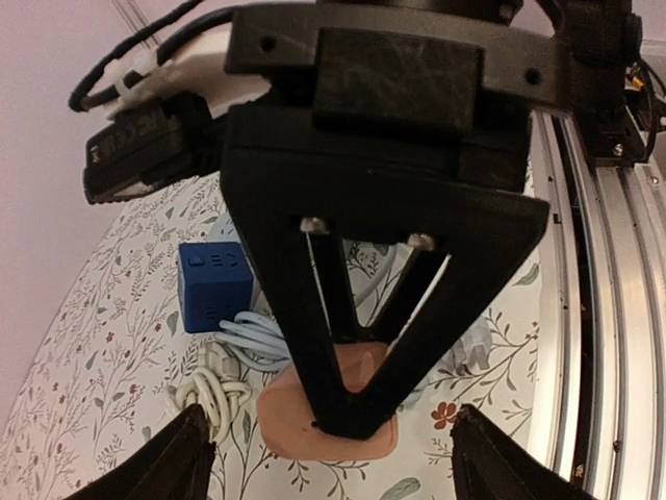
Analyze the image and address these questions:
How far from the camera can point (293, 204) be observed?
0.219 feet

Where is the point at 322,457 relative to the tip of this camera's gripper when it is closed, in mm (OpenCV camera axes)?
(-3, 13, 4)

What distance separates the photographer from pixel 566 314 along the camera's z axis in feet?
0.701

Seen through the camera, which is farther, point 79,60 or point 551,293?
point 79,60

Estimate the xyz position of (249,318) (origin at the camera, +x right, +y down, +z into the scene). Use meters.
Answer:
(-0.062, 0.056, 0.264)

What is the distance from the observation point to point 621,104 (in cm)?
26.6

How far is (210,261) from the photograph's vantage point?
0.962 ft

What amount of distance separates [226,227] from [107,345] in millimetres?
226

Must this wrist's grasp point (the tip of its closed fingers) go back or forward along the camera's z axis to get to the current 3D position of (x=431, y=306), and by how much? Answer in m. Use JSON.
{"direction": "back", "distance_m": 0.020}

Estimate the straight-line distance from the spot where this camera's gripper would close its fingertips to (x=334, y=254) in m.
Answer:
0.063

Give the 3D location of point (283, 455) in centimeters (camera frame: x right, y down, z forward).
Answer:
(-1.5, 6.6, 9.8)

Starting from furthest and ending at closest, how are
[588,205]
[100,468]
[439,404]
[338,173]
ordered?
[100,468] → [588,205] → [439,404] → [338,173]

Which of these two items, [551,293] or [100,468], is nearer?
[551,293]

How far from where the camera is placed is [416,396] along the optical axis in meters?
0.222

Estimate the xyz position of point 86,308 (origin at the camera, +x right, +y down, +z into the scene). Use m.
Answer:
(-0.385, 0.102, 0.467)

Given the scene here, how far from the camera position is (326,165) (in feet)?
0.205

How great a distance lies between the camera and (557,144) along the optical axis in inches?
12.08

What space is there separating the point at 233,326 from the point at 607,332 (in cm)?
27.5

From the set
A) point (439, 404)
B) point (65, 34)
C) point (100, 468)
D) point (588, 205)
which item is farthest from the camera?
point (65, 34)

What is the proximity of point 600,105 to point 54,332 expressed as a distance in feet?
2.748

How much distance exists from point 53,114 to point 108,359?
1.524 feet

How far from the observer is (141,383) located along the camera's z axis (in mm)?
327

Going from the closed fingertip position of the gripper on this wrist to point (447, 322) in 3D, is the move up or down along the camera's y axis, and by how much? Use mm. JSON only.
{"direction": "up", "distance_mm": 36}

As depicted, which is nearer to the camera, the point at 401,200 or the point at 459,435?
the point at 401,200

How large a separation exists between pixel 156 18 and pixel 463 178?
821 millimetres

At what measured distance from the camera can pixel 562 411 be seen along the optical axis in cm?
17.8

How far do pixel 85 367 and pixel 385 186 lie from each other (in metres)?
0.499
